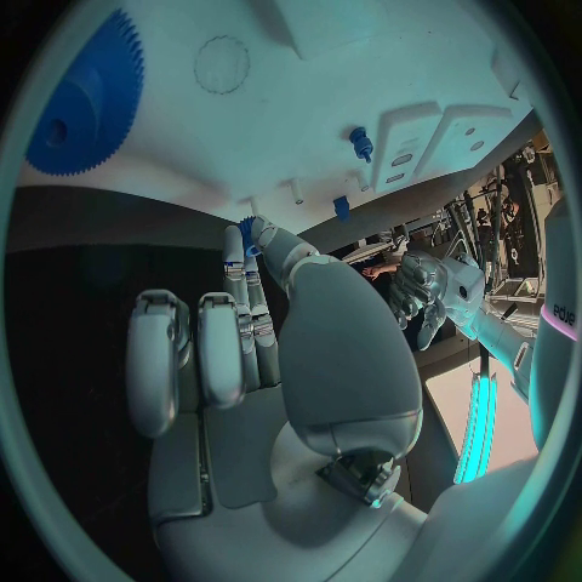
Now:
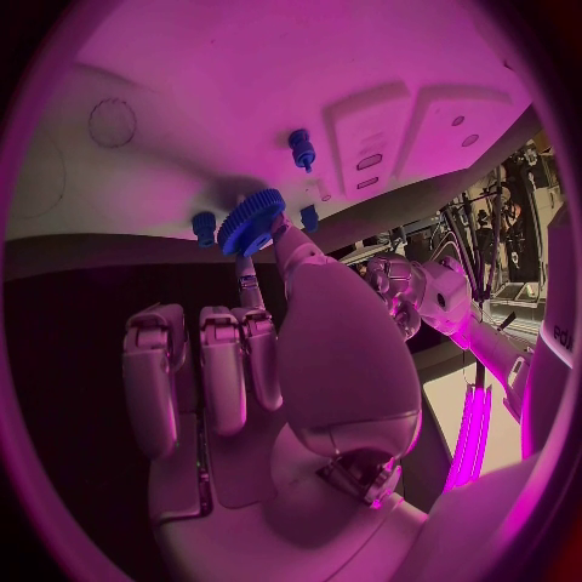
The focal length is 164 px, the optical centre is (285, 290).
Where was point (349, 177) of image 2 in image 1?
[384, 172]
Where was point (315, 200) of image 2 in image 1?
[351, 191]
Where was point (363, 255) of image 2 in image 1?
[365, 253]
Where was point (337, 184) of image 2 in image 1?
[370, 178]
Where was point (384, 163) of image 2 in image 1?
[412, 162]
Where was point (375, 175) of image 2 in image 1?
[402, 171]
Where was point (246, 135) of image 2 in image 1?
[324, 122]
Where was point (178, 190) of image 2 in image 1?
[244, 162]
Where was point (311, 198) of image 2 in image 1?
[347, 188]
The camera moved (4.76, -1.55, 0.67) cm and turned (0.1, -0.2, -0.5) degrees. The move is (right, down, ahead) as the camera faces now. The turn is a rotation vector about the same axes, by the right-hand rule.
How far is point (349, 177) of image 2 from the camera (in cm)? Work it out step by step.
Match in image 1: (384, 172)
Lens distortion: too large to triangulate
Depth ≈ 13.8 cm
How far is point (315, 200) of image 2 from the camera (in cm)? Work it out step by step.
Match in image 1: (351, 191)
Lens distortion: too large to triangulate
Depth ≈ 18.2 cm
